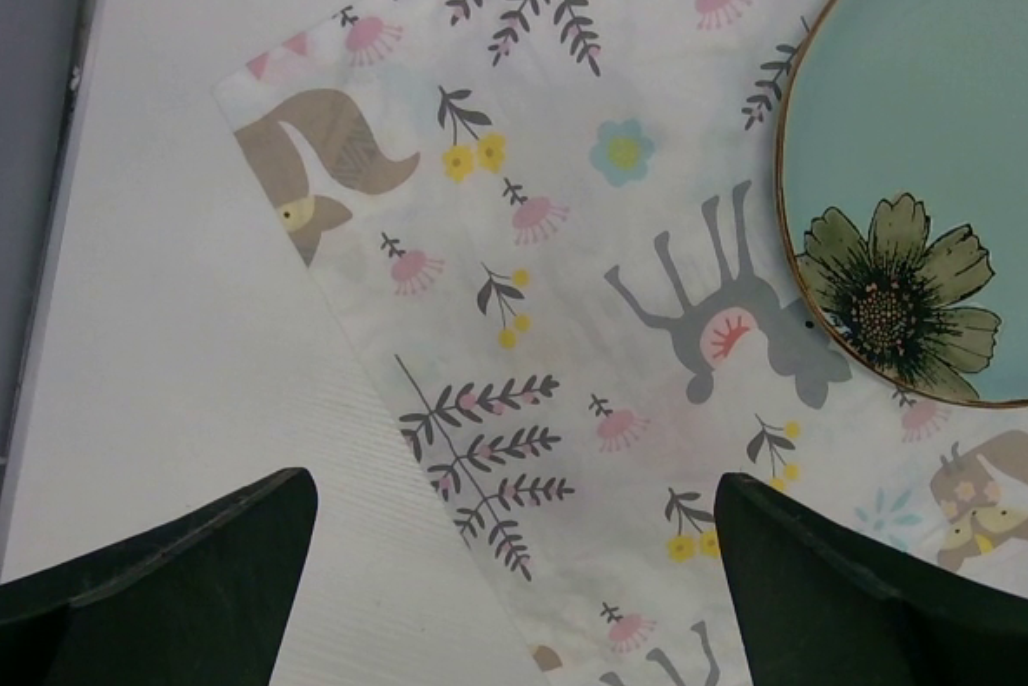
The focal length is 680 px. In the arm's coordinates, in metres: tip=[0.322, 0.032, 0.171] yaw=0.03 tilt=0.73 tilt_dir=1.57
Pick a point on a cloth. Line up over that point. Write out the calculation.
Cloth: at (514, 174)
Spot straight below the gripper: (517, 391)
Gap right in the image ≈ -0.001 m
Gap up in the image ≈ 0.092 m
Image right, in the arm's axes = (cos(yaw), sin(yaw)) = (cos(0.03), sin(0.03)) = (1.000, 0.030)
Image up, in the arm's axes = (-sin(yaw), cos(yaw)) = (-0.030, 1.000)
Move = gap right × image right + gap up × image up = -0.001 × (1.000, 0.030) + 0.092 × (-0.030, 1.000) = (-0.004, 0.092) m
Goal = tip + move = (0.322, 0.032) + (-0.004, 0.092) = (0.318, 0.124) m
Length of the move = √((-0.004)² + 0.092²) = 0.092 m
Already lined up (within 0.02 m)? 0.092 ≥ 0.02, so no
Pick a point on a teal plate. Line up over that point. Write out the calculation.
Teal plate: at (938, 179)
Spot straight below the gripper: (517, 391)
Gap right in the image ≈ 0.176 m
Gap up in the image ≈ 0.091 m
Image right, in the arm's axes = (cos(yaw), sin(yaw)) = (cos(0.03), sin(0.03)) = (1.000, 0.030)
Image up, in the arm's axes = (-sin(yaw), cos(yaw)) = (-0.030, 1.000)
Move = gap right × image right + gap up × image up = 0.176 × (1.000, 0.030) + 0.091 × (-0.030, 1.000) = (0.173, 0.096) m
Goal = tip + move = (0.322, 0.032) + (0.173, 0.096) = (0.495, 0.128) m
Length of the move = √(0.173² + 0.096²) = 0.198 m
Already lined up (within 0.02 m)? 0.198 ≥ 0.02, so no
